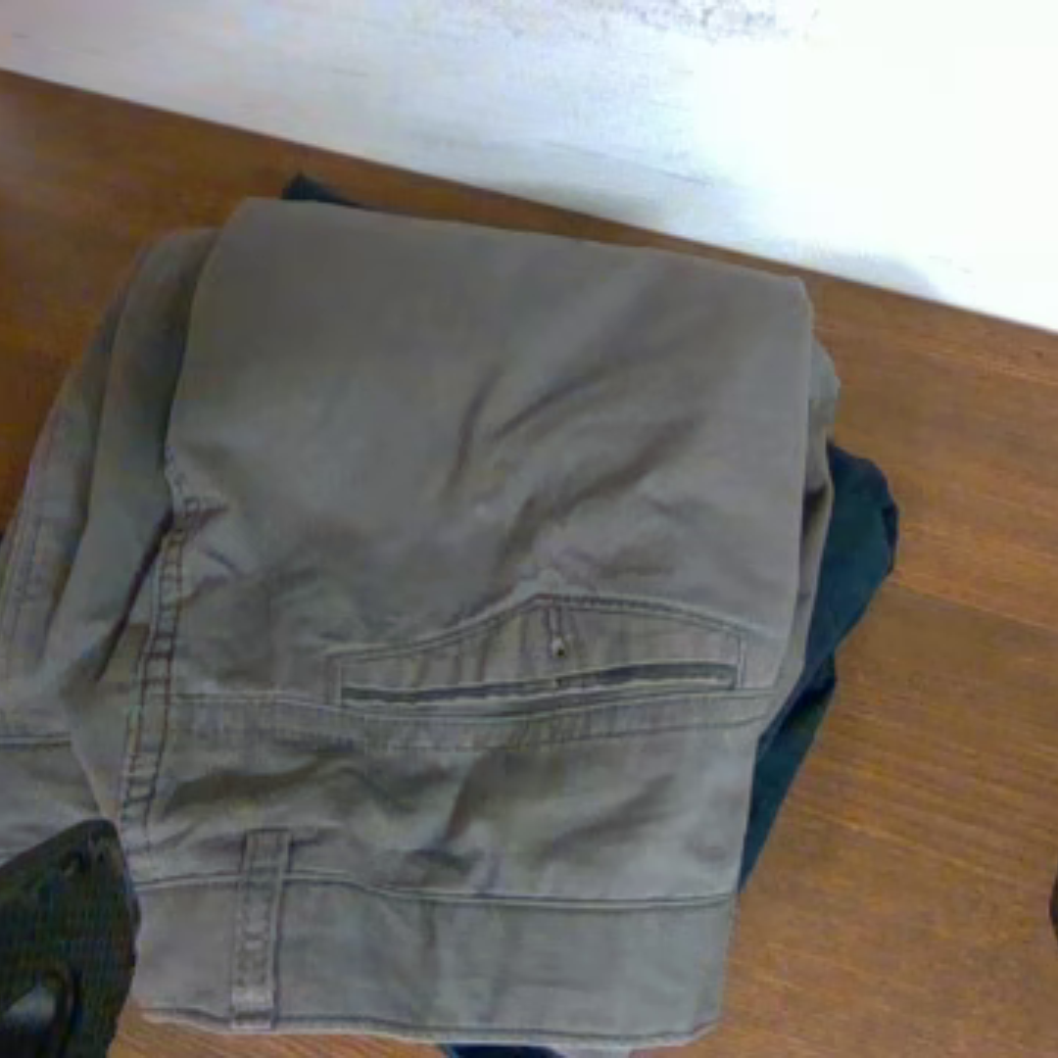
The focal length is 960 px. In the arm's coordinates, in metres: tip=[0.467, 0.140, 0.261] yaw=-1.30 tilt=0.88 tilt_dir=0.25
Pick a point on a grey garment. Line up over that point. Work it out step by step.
Grey garment: pixel (395, 618)
Going straight down, the gripper lands at: (573, 923)
Gap right in the picture ≈ -0.059 m
Gap up in the picture ≈ 0.090 m
Picture right, in the arm's axes = (cos(yaw), sin(yaw)) = (cos(-1.30), sin(-1.30)) = (0.267, -0.964)
Picture up, in the arm's axes = (-sin(yaw), cos(yaw)) = (0.964, 0.267)
Move = gap right * picture right + gap up * picture up = -0.059 * (0.267, -0.964) + 0.090 * (0.964, 0.267) = (0.071, 0.081) m
New position = tip + move = (0.467, 0.140) + (0.071, 0.081) = (0.538, 0.221) m
Length of the move = sqrt(0.071^2 + 0.081^2) = 0.108 m
Lined up before the move (within 0.02 m)? 0.108 >= 0.02, so no
